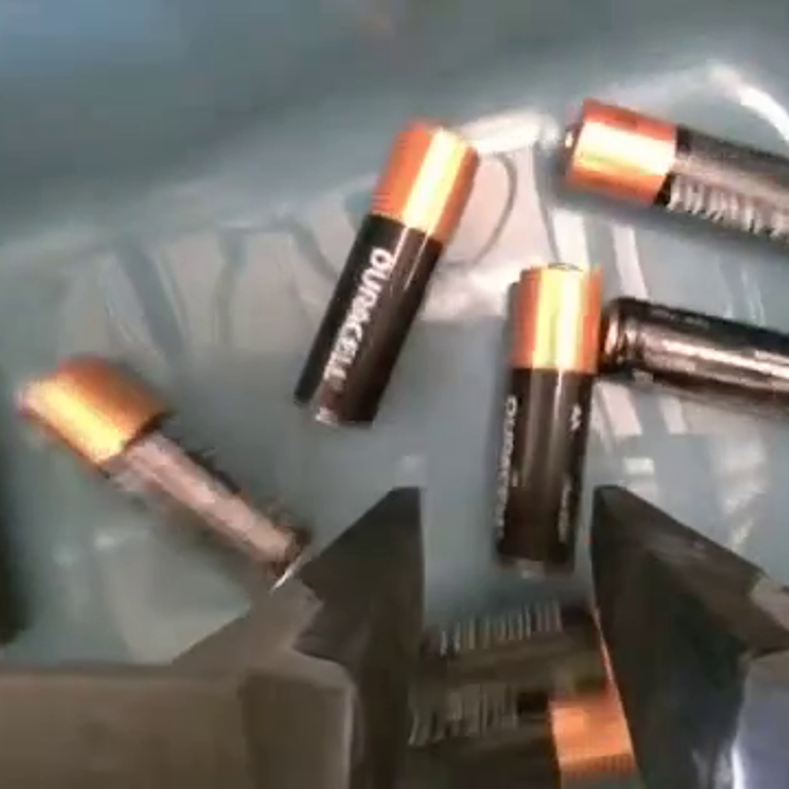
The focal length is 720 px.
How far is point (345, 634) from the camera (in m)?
0.063
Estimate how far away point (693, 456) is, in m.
0.130
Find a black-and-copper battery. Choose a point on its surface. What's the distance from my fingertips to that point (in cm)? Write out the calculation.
Where the fingertips would meet: pixel (501, 522), depth: about 10.9 cm
Black-and-copper battery: pixel (428, 176), depth: about 11.4 cm
Forward = object depth - fingertip depth = 11.4 - 10.9 = 0.5 cm
Right of the fingertips: about -1.1 cm
Down from the fingertips: about -5.5 cm
Straight-line distance = sqrt(forward^2 + right^2 + down^2) = sqrt(0.5^2 + (-1.1)^2 + (-5.5)^2) = 5.6 cm
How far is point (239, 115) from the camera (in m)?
0.112
